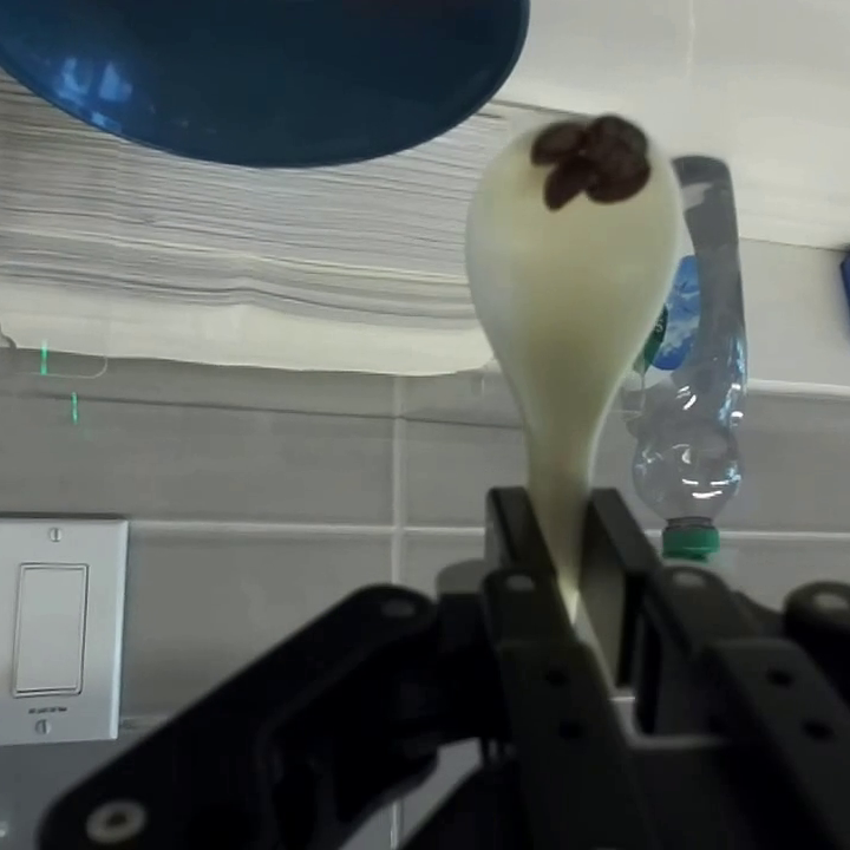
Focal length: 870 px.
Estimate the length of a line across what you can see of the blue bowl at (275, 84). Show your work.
True size ≈ 16.2 cm
Opposite edges: (21, 83), (502, 83)
Size in pixels = 502 - 21 = 481 px
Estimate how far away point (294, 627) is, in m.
0.474
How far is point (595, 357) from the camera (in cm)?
16.0
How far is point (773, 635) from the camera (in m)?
0.115
